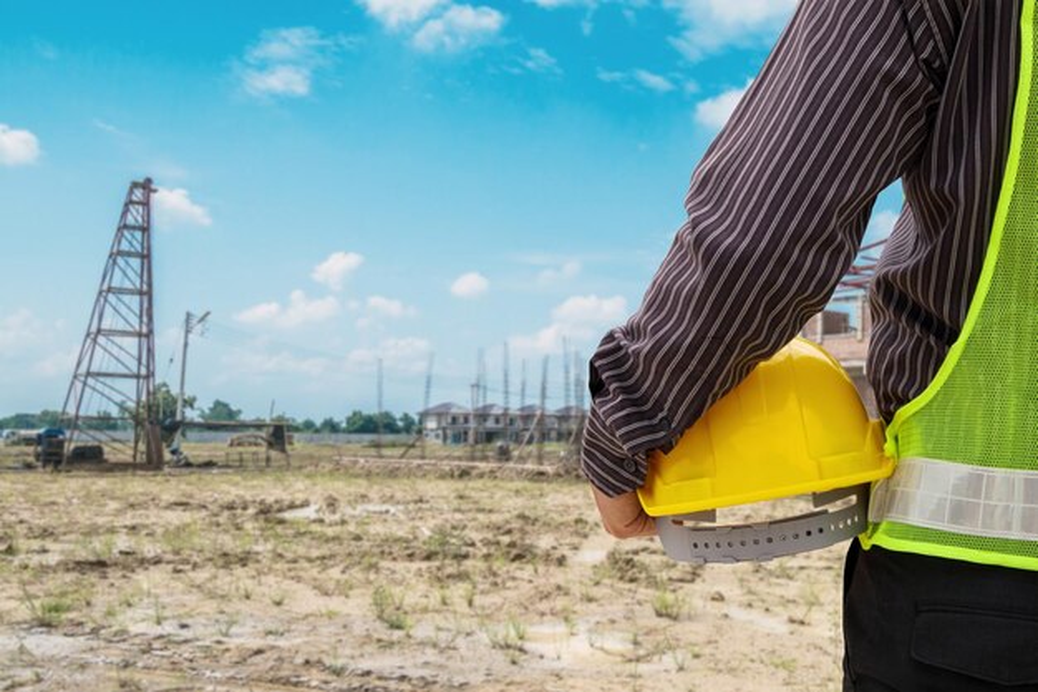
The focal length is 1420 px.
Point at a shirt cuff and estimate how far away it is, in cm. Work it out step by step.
Position in the image: (611, 460)
Opposite edges: (586, 425), (632, 490)
Span in pixels = sqrt((632 - 586)^2 + (490 - 425)^2) = 80 px
Actual span: about 8.6 cm
Distance from the camera = focal length * actual span / span in pixels = 1420 * 8.6 / 80 = 152.7 cm
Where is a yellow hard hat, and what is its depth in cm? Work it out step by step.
Position in the image: (771, 458)
Opposite edges: (662, 528), (861, 402)
Span in pixels = sqrt((861 - 662)^2 + (528 - 402)^2) = 236 px
Actual span: about 24.8 cm
Distance from the camera = focal length * actual span / span in pixels = 1420 * 24.8 / 236 = 149.2 cm
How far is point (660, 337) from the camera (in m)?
1.442
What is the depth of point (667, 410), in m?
1.457
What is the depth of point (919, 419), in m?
1.426
